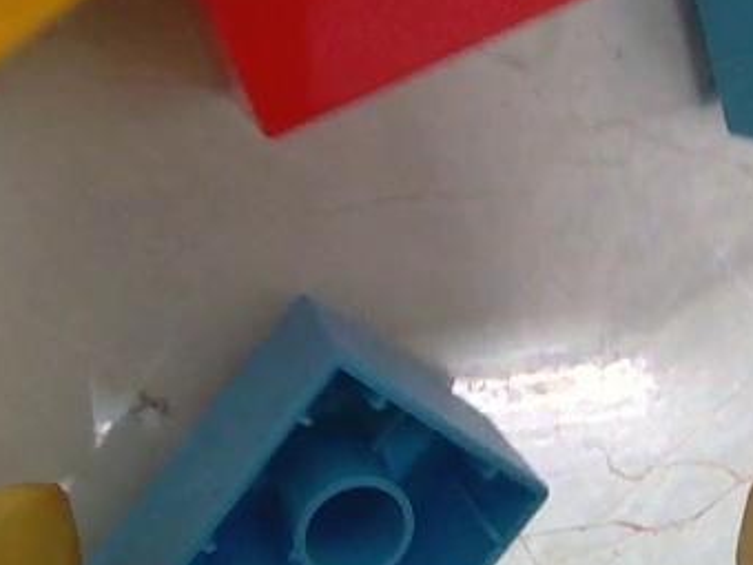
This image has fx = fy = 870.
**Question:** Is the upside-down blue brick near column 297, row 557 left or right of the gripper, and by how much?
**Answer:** left: 1.2 centimeters

